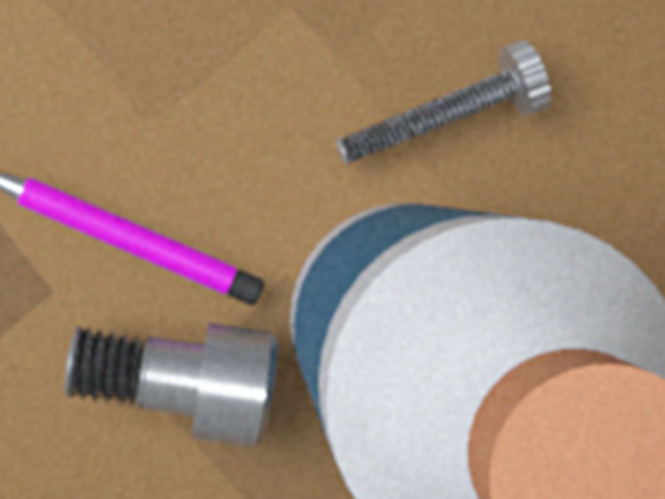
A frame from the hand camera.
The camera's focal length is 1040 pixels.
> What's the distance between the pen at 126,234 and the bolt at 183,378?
4.2 centimeters
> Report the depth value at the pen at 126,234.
27.4 centimeters
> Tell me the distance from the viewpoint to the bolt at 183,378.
26.1 centimeters
